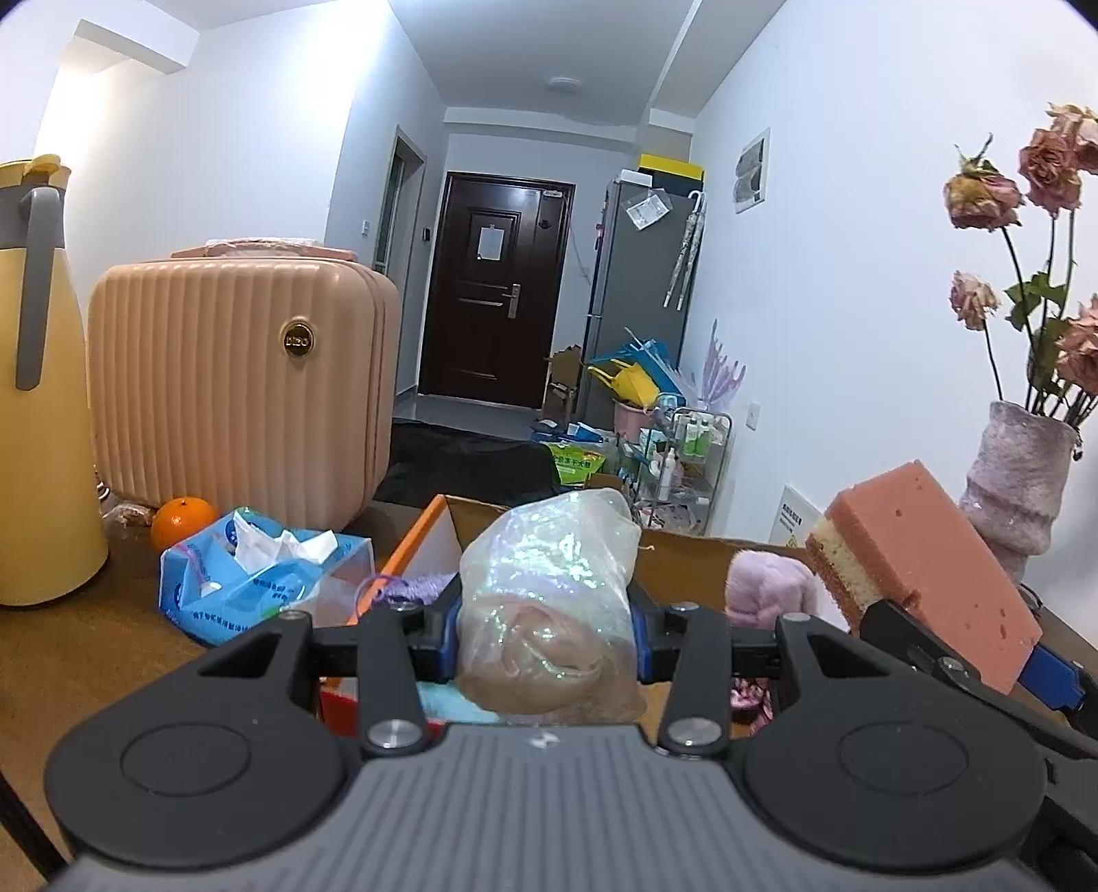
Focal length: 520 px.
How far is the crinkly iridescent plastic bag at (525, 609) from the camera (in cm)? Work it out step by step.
True size ≈ 3.9 cm
Edges: (459, 611), (630, 606)
Size in the image = √((630 − 459)² + (611 − 606)²) = 171 px
Depth = focal length × true size ÷ size in the image = 520 × 3.9 ÷ 171 = 11.9 cm
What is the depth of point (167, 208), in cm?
214.1
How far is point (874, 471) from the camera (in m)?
0.999
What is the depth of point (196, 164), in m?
2.080
